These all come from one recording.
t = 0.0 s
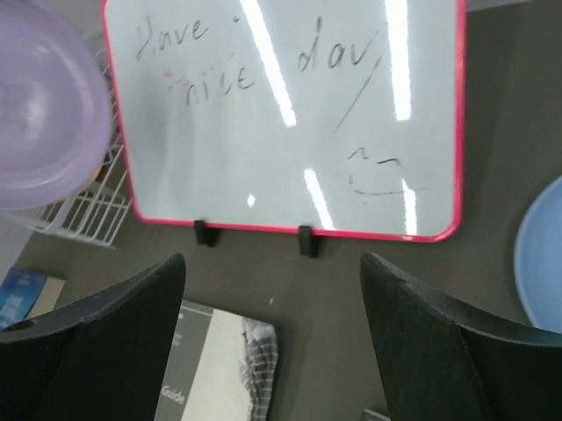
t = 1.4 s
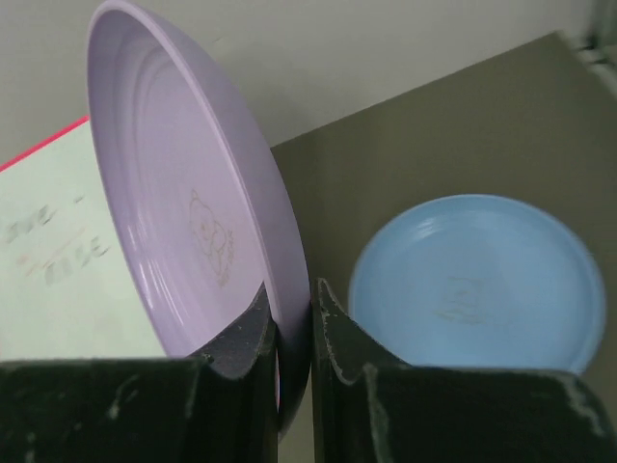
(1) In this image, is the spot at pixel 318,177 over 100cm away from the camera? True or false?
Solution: false
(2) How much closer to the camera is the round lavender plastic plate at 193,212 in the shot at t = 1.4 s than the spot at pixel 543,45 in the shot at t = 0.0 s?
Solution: 16.0cm
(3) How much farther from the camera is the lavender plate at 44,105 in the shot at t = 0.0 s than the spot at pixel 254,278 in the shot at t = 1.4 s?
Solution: 14.8cm
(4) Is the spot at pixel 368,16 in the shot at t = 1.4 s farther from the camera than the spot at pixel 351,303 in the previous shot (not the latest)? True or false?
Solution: true
